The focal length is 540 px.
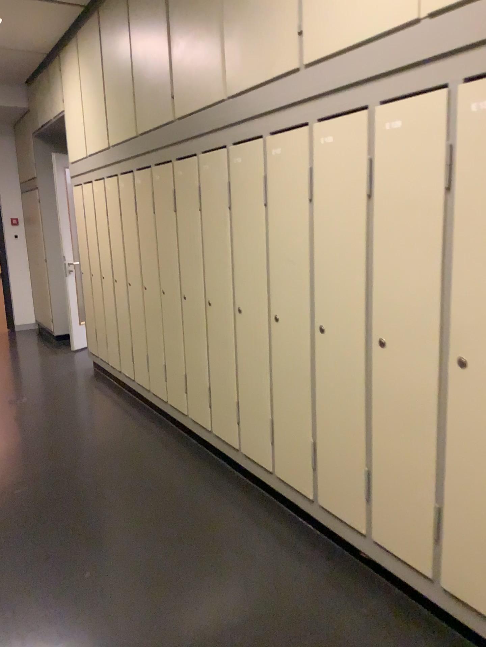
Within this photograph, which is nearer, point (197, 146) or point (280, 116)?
point (280, 116)

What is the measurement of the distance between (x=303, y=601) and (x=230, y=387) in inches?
45.8

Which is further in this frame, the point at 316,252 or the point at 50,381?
the point at 50,381

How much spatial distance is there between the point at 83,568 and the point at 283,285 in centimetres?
145

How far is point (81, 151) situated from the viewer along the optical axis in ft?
15.5

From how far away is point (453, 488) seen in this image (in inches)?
66.5

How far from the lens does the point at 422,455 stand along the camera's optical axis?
5.80 feet

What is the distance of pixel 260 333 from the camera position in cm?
254

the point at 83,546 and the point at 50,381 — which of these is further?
the point at 50,381

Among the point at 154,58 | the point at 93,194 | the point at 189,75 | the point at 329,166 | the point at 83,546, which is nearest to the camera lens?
the point at 329,166

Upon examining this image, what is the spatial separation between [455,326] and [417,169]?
50 centimetres

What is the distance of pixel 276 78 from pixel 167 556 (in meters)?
2.05

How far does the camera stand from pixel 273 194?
232 cm

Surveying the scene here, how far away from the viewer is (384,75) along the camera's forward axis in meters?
1.73

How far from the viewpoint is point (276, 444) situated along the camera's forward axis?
2557 millimetres

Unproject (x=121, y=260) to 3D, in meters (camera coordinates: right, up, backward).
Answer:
(-0.94, 0.44, -4.19)

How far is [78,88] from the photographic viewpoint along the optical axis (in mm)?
4523

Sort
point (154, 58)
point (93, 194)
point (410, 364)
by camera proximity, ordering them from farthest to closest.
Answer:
point (93, 194)
point (154, 58)
point (410, 364)

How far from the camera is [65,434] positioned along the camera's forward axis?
3.63 metres

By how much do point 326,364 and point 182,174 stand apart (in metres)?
1.55

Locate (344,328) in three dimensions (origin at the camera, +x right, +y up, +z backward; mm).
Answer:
(391, -47, -2047)

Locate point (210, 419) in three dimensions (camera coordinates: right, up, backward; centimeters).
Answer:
(-19, -61, -316)

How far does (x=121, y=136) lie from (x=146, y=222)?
0.68 m
